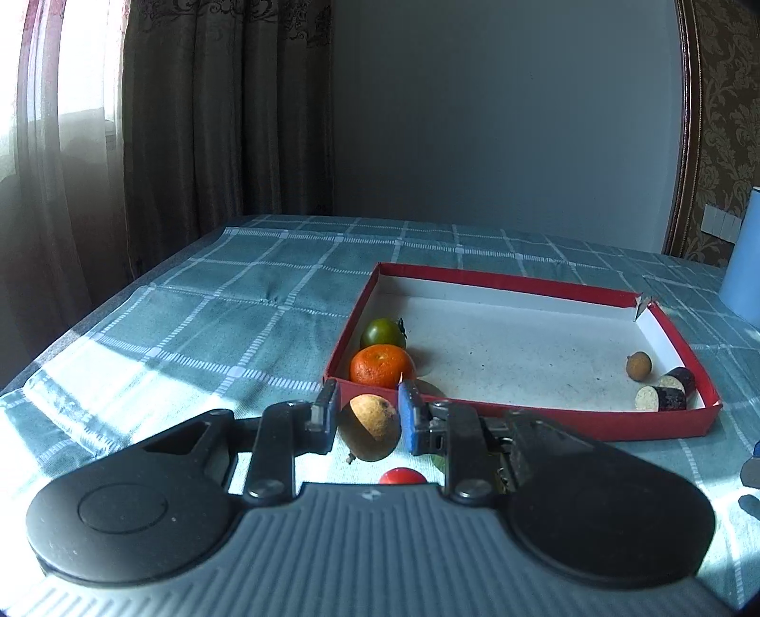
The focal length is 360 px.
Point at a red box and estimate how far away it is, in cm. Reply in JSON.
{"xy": [536, 322], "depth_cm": 33.0}
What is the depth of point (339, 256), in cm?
47.5
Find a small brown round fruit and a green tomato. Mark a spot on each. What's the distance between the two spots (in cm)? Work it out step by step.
Small brown round fruit: pixel (640, 363), depth ≈ 23.9 cm
Green tomato: pixel (384, 331), depth ≈ 26.2 cm
Difference in the image plane ≈ 22.6 cm
Depth difference = 26.2 − 23.9 = 2.3 cm
Total distance = √(difference in the image plane² + depth difference²) = √(22.6² + 2.3²) = 22.7 cm
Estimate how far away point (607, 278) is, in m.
0.451
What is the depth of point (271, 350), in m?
0.288
